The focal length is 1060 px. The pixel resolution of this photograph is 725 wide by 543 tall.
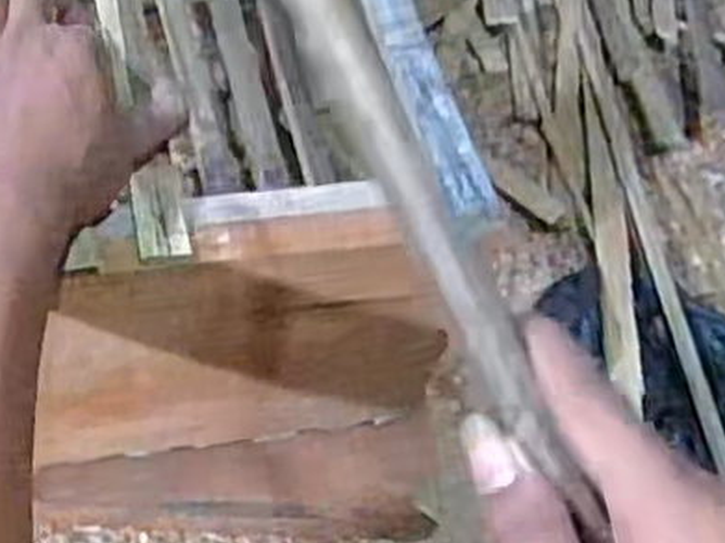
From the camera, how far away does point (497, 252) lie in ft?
2.551

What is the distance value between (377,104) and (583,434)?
0.103m

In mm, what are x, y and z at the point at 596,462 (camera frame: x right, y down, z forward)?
(57, 48, 289)

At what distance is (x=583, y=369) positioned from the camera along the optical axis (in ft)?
0.996

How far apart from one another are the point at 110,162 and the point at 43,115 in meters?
0.036

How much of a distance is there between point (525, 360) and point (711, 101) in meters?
0.665

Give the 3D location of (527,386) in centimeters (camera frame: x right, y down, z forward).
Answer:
(4.3, 3.1, 30.6)

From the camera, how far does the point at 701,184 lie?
0.866 m

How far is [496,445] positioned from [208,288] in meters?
0.186

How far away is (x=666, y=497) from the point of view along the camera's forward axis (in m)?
0.280

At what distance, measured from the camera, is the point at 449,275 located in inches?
12.04

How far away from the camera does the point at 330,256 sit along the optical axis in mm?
470

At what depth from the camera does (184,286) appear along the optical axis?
454 mm

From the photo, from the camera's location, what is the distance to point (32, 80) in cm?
40.1

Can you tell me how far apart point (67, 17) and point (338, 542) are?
34.0cm

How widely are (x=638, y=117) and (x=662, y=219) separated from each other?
8.7 cm

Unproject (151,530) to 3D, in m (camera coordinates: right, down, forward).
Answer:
(-0.123, 0.151, 0.614)

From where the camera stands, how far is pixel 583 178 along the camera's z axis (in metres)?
0.824
